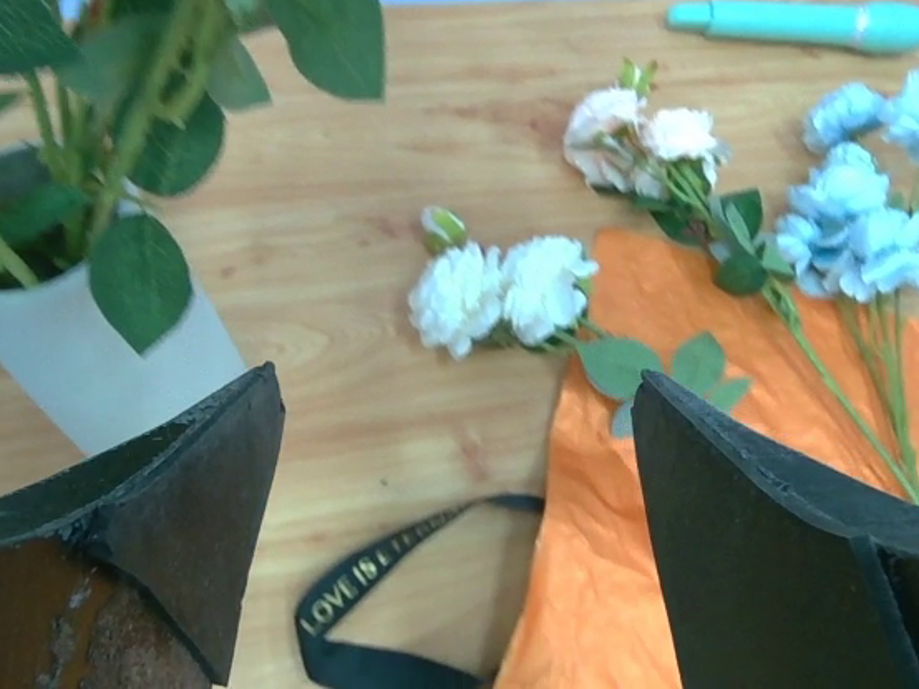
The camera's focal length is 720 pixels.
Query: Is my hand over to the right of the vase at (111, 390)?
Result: Yes
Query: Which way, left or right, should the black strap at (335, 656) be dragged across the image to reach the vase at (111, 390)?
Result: Left
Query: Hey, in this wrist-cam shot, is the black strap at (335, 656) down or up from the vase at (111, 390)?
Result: Down
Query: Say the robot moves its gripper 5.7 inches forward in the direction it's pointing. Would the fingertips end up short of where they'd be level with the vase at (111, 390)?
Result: No
